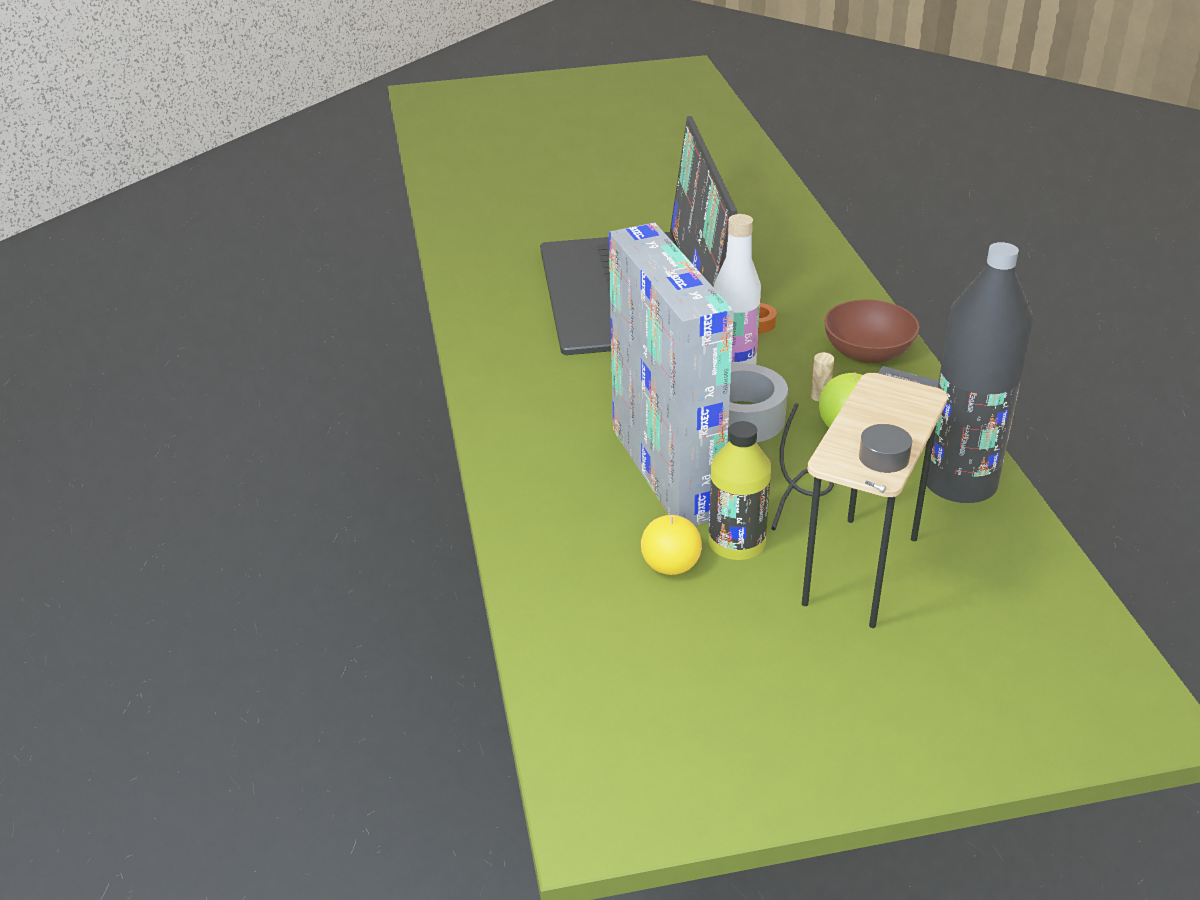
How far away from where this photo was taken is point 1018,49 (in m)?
4.58

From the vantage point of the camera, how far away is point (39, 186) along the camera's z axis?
12.397 ft

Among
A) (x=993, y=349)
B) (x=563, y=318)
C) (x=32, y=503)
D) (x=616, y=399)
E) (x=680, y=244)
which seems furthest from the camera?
(x=32, y=503)

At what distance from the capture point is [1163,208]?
3740 mm

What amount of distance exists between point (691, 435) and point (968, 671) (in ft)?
1.24

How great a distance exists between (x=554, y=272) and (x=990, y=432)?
0.75m

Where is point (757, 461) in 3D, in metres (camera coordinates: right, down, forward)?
(0.169, 0.012, 1.373)

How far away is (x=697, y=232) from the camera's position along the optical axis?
6.088 feet

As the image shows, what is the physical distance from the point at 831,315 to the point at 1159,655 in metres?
0.66

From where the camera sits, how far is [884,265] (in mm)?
3509

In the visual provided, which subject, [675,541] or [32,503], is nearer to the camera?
[675,541]

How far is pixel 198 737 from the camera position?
2.24 meters

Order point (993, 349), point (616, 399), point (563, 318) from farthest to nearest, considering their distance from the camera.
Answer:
point (563, 318), point (616, 399), point (993, 349)

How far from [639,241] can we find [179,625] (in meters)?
1.44

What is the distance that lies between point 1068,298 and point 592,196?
5.608ft

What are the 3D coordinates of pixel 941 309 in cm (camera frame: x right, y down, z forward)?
(88.4, -36.4, 332.0)

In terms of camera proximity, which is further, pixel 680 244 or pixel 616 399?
pixel 680 244

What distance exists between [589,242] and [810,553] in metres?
0.84

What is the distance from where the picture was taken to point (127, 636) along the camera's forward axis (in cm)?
244.0

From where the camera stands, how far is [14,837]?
2.08 meters

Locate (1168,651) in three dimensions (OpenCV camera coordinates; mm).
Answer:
(1041, 369, 2350)

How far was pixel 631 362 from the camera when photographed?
1500mm

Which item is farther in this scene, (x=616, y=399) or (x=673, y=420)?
(x=616, y=399)
